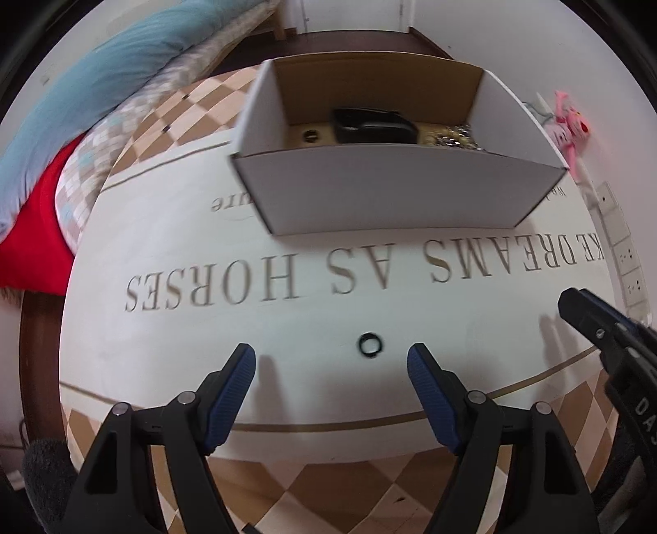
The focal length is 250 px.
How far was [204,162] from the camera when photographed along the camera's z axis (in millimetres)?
191

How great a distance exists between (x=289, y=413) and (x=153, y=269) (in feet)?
0.469

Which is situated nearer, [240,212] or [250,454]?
[250,454]

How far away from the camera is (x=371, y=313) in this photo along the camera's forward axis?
0.455 feet

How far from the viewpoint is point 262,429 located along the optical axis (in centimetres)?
12.0

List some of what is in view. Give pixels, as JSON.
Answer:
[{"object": "black ring", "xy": [370, 346]}]

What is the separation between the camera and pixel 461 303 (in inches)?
5.37

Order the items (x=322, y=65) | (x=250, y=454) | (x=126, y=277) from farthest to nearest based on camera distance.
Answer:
1. (x=126, y=277)
2. (x=322, y=65)
3. (x=250, y=454)

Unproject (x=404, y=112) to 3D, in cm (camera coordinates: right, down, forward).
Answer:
(6.5, -14.6, 17.9)

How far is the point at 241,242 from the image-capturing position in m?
0.159

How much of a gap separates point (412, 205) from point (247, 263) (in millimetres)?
105

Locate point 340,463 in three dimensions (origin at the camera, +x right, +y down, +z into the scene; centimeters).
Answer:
(0.6, 10.1, 11.1)

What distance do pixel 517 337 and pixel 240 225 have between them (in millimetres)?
199

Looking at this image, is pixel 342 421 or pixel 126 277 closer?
pixel 342 421

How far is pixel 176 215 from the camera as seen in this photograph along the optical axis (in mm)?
172

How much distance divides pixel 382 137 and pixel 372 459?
19.7cm

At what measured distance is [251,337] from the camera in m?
0.138

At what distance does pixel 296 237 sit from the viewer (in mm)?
157
